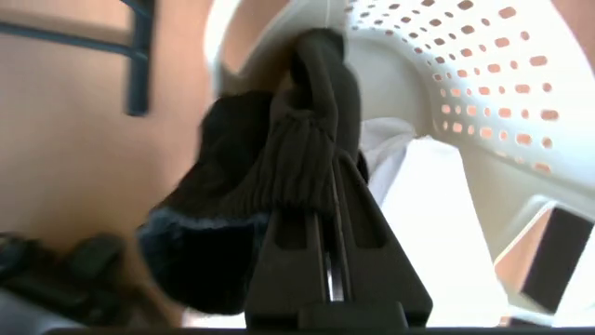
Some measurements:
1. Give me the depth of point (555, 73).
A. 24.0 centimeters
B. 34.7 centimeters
B
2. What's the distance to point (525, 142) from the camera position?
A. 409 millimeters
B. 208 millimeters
A
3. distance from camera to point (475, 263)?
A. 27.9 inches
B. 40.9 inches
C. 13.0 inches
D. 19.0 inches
C
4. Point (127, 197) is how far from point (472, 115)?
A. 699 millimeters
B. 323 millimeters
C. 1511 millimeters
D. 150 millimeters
A
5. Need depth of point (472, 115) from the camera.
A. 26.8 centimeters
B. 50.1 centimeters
B
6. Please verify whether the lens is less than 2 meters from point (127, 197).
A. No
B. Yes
B
